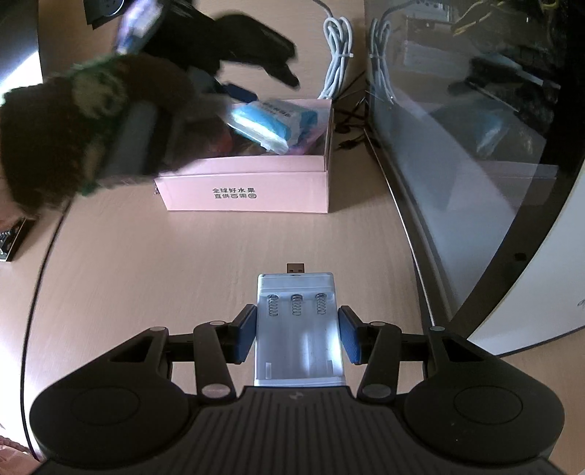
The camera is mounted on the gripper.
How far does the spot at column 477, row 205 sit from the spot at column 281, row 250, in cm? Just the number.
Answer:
18
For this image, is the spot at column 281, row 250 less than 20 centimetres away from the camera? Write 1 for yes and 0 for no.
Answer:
0
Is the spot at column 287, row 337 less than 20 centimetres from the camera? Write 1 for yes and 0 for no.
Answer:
1
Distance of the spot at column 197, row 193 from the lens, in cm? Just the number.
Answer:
29
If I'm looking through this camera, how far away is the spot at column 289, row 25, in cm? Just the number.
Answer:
33
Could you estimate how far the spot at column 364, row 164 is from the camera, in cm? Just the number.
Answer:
35
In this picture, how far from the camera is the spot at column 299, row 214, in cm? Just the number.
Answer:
29
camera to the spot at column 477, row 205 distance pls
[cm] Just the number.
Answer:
12
